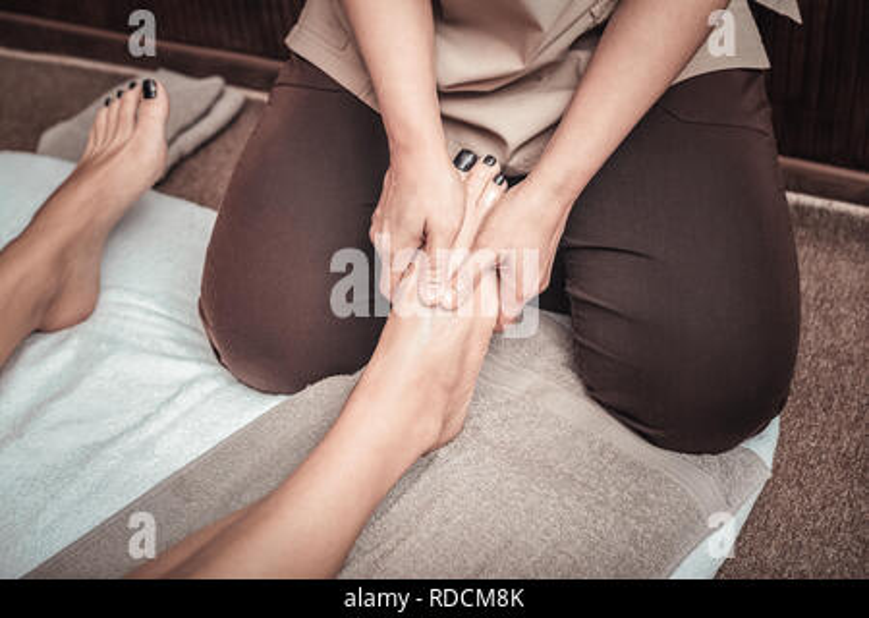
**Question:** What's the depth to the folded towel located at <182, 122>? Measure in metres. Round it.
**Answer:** 1.49 metres

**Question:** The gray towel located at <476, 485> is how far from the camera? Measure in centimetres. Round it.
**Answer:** 89 centimetres

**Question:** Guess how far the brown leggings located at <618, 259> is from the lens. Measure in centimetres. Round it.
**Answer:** 93 centimetres

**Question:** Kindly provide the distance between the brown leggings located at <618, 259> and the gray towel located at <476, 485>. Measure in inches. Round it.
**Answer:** 8 inches

